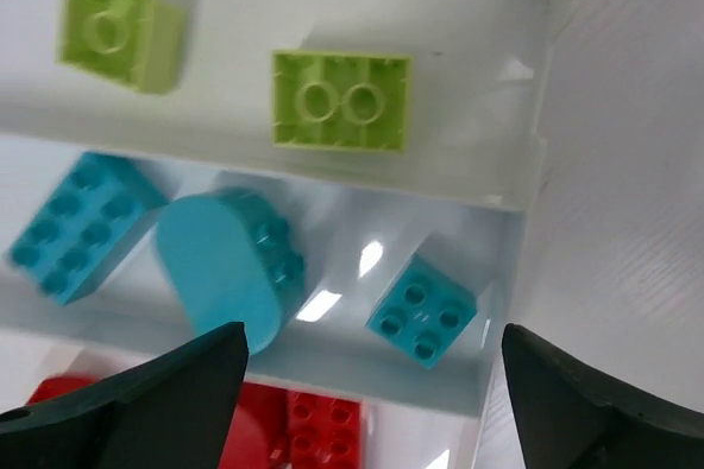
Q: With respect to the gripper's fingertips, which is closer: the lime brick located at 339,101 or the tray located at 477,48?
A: The lime brick.
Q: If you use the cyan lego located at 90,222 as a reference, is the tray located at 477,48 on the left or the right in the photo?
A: Right.
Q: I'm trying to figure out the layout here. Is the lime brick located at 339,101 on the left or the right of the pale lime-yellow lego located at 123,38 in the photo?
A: Right.
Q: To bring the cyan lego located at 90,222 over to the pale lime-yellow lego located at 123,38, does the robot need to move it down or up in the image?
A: Up.
